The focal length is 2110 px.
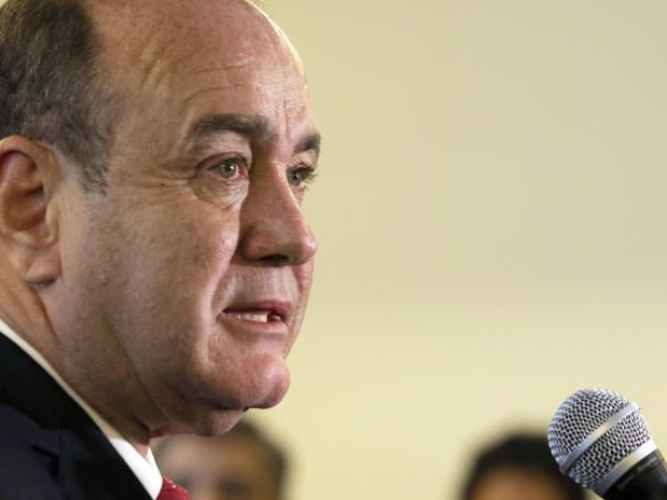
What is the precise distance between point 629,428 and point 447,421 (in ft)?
21.6

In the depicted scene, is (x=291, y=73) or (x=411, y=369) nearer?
(x=291, y=73)

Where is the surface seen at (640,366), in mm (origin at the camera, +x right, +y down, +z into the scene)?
(1264, 481, 8643)

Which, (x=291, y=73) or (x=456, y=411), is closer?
(x=291, y=73)

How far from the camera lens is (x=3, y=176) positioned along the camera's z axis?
240 cm

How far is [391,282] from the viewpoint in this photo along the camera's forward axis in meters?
9.10

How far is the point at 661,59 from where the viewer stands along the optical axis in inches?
352

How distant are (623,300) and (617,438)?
6638mm

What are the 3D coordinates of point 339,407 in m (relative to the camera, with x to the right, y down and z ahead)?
(0.03, 0.68, 9.03)

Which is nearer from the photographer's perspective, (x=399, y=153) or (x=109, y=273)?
(x=109, y=273)

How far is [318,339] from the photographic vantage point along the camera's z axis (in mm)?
9127

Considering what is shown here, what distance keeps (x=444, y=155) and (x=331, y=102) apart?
587 millimetres

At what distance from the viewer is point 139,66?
2.39 meters

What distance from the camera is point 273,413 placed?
9.02 m

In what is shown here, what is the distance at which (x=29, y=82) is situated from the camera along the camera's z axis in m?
2.44

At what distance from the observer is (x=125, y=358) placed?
2.37 metres

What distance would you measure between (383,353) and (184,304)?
6.69m

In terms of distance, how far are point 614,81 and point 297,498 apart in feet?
7.29

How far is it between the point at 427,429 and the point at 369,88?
1.53 m

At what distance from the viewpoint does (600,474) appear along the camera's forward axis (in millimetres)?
2256

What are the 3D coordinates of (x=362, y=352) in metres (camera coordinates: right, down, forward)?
(0.12, 0.44, 9.01)
